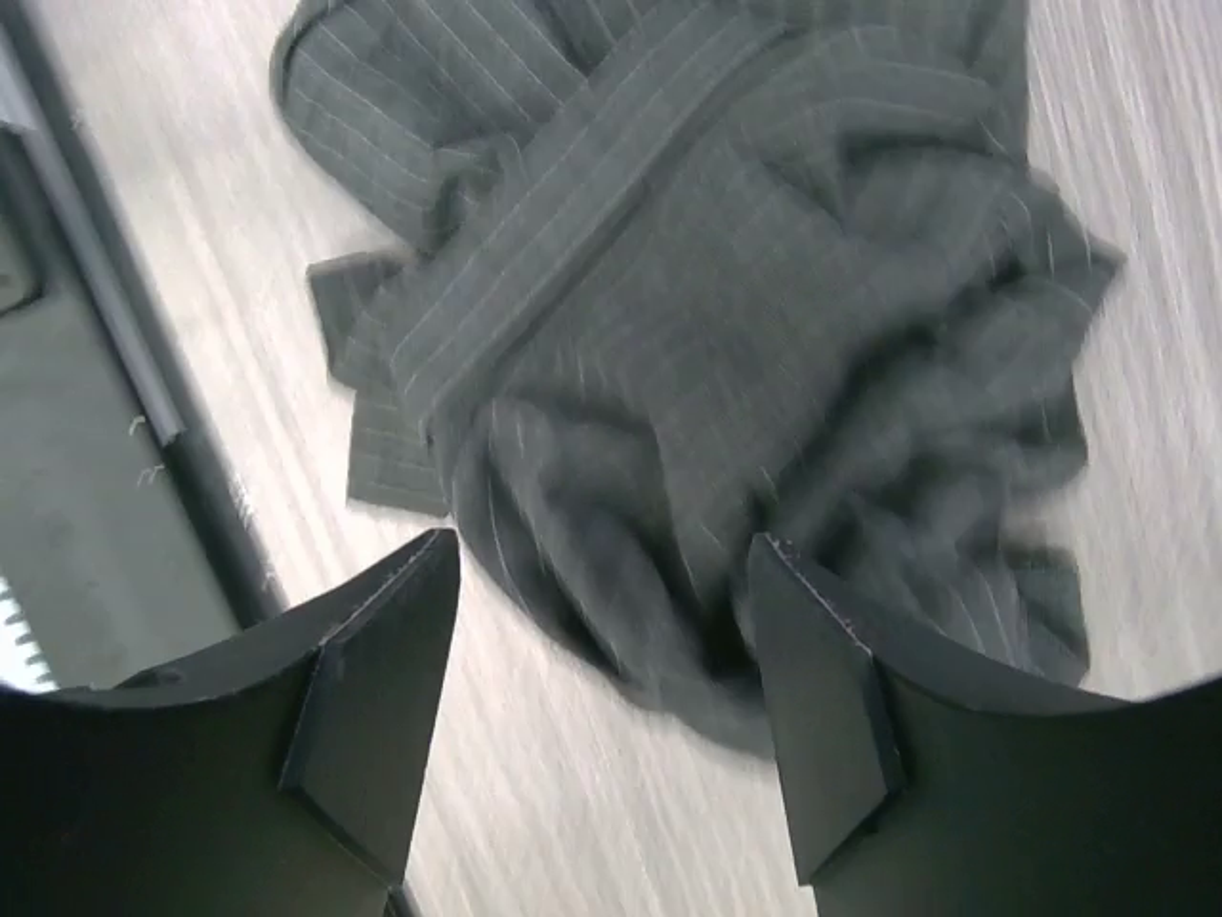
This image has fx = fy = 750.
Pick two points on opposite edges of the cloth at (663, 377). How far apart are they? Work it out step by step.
True span ≈ 27.2 cm
Endpoints: (335, 377), (1072, 377)
Span in pixels = 1072 - 335 = 737 px
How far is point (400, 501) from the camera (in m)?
0.317
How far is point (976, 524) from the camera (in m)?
0.232
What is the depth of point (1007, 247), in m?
0.236
